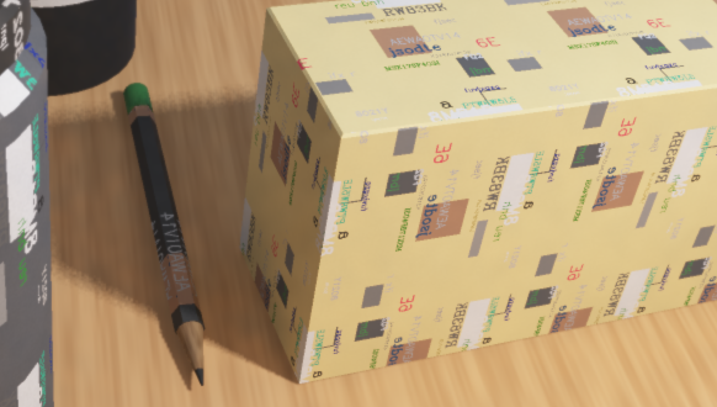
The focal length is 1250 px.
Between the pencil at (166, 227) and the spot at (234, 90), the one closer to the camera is the pencil at (166, 227).
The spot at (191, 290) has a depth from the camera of 389 mm.
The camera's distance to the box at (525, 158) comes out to 348 mm.
